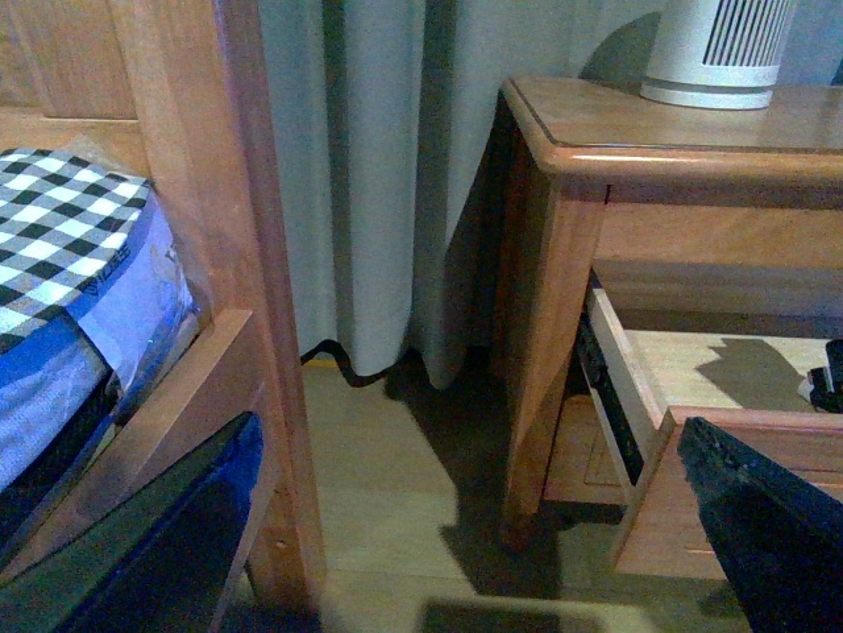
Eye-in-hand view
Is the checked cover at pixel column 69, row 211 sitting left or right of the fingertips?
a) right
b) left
b
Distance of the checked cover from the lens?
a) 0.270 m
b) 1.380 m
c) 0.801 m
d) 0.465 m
a
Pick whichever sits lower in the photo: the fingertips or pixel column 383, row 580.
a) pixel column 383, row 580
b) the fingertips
a
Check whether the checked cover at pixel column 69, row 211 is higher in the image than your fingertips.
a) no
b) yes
b
